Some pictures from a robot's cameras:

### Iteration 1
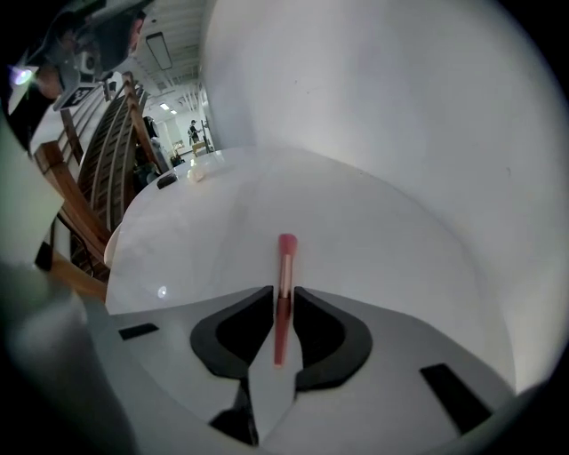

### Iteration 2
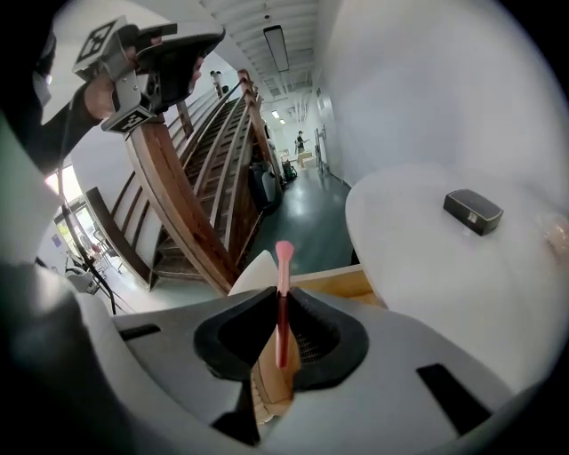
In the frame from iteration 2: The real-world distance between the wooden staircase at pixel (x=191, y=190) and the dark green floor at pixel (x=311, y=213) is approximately 149 centimetres.

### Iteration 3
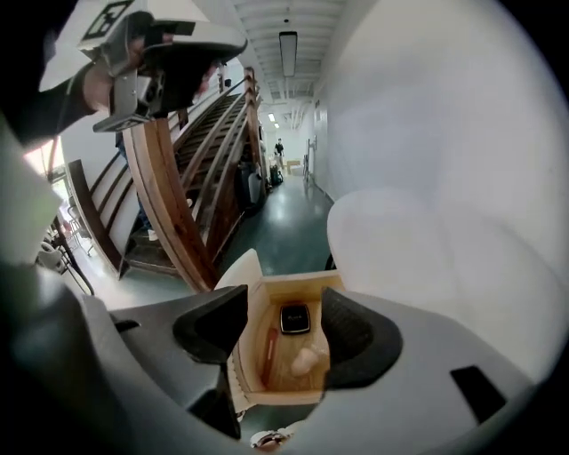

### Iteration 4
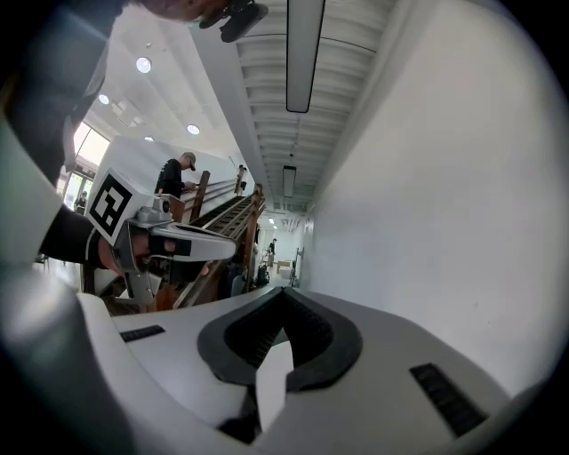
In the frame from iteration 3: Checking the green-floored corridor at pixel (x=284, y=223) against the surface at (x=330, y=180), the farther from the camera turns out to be the surface at (x=330, y=180).
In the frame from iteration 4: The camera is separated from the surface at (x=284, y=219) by 407 centimetres.
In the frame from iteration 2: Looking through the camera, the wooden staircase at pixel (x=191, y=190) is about 60 centimetres away.
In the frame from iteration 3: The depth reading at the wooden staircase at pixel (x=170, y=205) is 51 centimetres.
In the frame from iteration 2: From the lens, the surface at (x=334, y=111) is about 162 centimetres away.
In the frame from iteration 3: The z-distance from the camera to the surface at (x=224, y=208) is 136 centimetres.
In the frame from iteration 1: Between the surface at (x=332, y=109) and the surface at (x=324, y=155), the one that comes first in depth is the surface at (x=332, y=109).
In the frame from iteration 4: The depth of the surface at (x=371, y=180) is 81 centimetres.
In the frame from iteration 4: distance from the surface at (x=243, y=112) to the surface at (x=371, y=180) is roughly 139 centimetres
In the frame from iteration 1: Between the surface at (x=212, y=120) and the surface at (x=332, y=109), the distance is 233 centimetres.
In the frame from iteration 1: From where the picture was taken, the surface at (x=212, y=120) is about 165 centimetres away.
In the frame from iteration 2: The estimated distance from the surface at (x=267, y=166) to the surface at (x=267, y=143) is 66 centimetres.
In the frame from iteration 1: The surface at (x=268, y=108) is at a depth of 46 centimetres.
